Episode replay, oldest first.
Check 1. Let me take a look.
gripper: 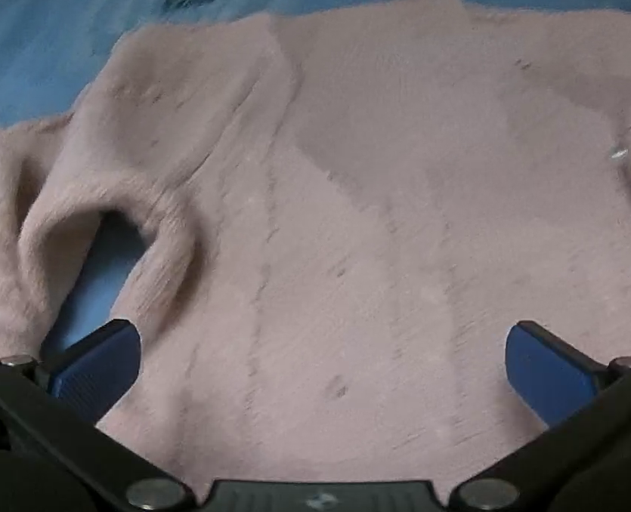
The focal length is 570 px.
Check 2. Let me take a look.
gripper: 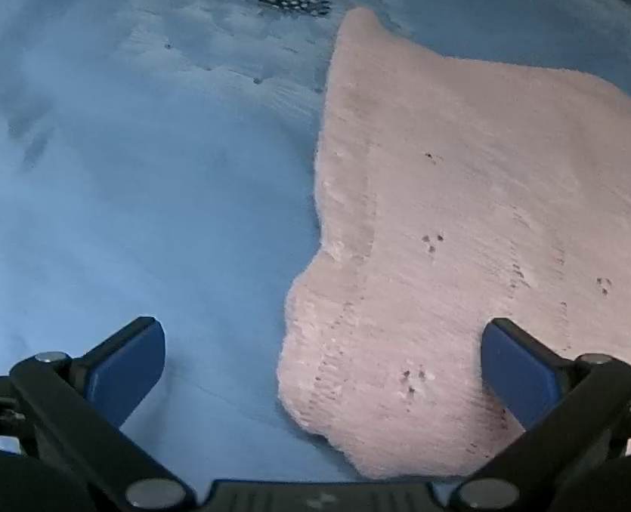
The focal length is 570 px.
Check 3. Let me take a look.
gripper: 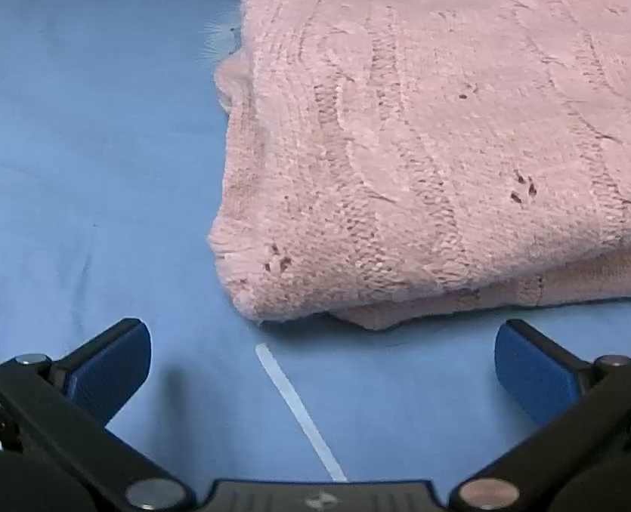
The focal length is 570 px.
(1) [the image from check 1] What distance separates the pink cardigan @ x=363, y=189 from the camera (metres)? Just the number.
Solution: 0.249
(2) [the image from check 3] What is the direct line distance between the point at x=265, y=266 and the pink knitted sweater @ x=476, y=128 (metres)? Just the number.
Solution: 0.078
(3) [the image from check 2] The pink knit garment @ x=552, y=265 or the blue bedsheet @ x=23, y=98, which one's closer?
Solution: pink knit garment
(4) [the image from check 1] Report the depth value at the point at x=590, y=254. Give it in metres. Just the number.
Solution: 0.216
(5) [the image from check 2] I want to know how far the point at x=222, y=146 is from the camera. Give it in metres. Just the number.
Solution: 0.242
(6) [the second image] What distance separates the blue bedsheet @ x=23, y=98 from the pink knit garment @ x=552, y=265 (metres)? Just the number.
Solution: 0.243
